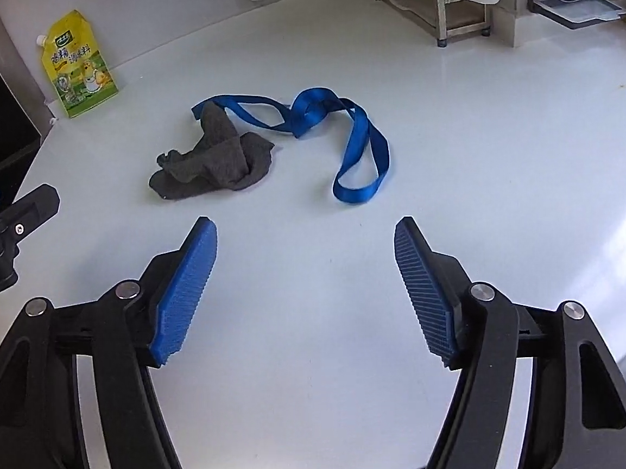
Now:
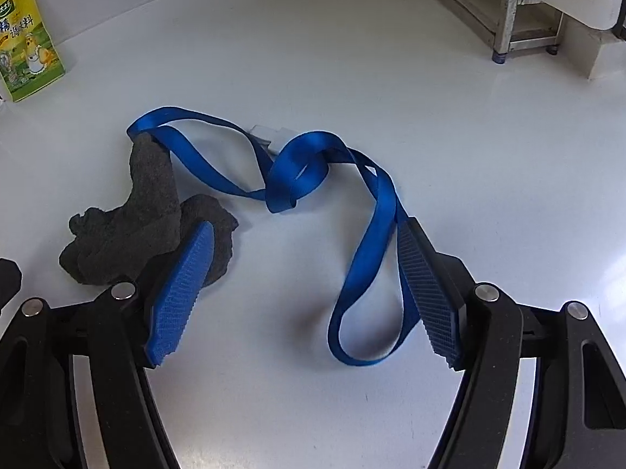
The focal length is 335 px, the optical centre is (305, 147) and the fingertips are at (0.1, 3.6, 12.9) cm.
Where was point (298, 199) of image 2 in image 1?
[310, 127]
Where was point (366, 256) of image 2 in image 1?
[351, 149]
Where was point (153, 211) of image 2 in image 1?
[221, 138]
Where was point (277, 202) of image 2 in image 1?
[297, 126]
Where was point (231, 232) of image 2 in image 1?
[270, 148]
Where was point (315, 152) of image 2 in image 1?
[318, 101]
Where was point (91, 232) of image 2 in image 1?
[176, 159]
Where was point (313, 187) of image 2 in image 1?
[318, 120]
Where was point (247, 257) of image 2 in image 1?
[281, 163]
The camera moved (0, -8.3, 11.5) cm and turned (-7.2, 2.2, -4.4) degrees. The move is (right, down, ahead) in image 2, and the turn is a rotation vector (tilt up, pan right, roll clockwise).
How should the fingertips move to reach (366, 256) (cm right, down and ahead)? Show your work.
Same point in image 1: (351, 149)
Lens distortion: small
Corrected for the turn = (351, 149) rotated by (7.2, -2.2, 4.4) degrees = (340, 110)
Disparity in y = 110 - 256 = -146 px
Pixels from centre = 110 - 147 = -37 px
Depth = (focal length · move down - pixels from centre · move ahead) / disparity = (335 · (-8.3) - (-37) · 11.5) / (-146) = (-2780.5 - (-425.5)) / (-146) = -2355 / (-146) = 16.1 cm
Right of the camera ≈ 3.1 cm
Down from the camera ≈ 5.5 cm
From the fingertips = (right, down, depth) - fingertips = (3.1, 5.5, 16.1) - (0.1, 3.6, 12.9) = (3.0, 1.9, 3.2) cm
Would closing now pinch that exact spot? no
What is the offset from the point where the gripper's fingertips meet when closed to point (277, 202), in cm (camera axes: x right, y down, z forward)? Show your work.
Same point in image 1: (297, 126)
Lens distortion: small
Corrected for the turn = (297, 126) rotated by (7.2, -2.2, 4.4) degrees = (287, 82)
Disparity in y = 82 - 202 = -120 px
Pixels from centre = 82 - 147 = -65 px
Depth = (focal length · move down - pixels from centre · move ahead) / disparity = (335 · (-8.3) - (-65) · 11.5) / (-120) = (-2780.5 - (-747.5)) / (-120) = -2033 / (-120) = 16.9 cm
Right of the camera = (x - centre x) · depth / focal length = (277 - 305) · 16.9 / 335 = -1.4 cm
Down from the camera = (y - centre y) · depth / focal length = (202 - 147) · 16.9 / 335 = 2.8 cm
From the fingertips = (right, down, depth) - fingertips = (-1.4, 2.8, 16.9) - (0.1, 3.6, 12.9) = (-1.5, -0.8, 4.0) cm
Would closing now pinch that exact spot? no
